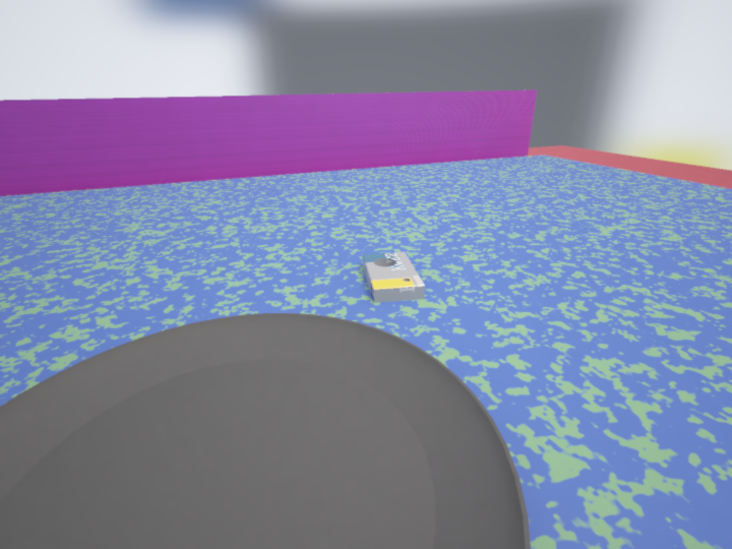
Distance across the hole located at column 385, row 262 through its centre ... 1.7 cm
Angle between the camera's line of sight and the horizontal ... 24°
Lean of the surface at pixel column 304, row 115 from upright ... 0°
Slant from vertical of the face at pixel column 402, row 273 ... 89°
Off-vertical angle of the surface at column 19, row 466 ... 70°
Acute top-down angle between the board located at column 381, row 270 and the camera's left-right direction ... 83°
